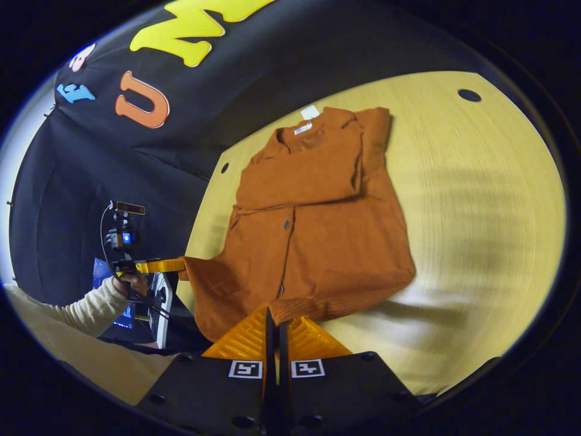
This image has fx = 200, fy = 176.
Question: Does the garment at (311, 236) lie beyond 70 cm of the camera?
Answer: Nope

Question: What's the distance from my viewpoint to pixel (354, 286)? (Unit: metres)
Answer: 0.226 m

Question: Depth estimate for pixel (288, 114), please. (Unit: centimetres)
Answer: 56.1 cm

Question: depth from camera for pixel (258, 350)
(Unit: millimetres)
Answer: 74 mm

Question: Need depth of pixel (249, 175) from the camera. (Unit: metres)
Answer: 0.510 m

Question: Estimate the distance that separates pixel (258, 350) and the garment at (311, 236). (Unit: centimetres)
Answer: 24.2 cm

